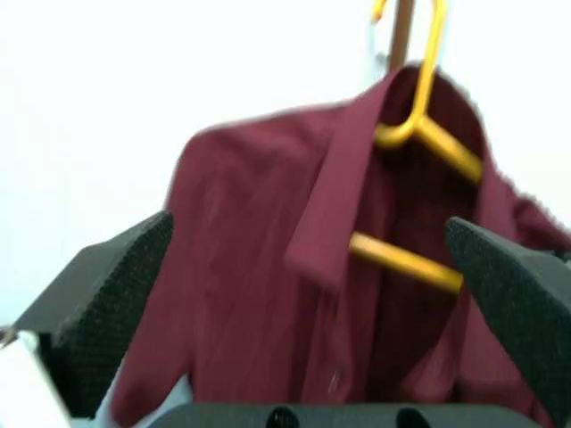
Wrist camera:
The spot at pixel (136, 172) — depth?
20.4in.
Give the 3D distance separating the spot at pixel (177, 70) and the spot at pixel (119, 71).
3.8in.
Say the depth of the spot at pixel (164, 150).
21.2in.
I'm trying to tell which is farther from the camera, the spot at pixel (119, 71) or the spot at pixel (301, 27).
The spot at pixel (301, 27).
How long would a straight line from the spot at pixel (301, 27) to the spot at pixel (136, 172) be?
15.4in.
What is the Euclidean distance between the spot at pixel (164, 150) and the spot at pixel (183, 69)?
4.6in.
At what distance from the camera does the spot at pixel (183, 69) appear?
20.9in.
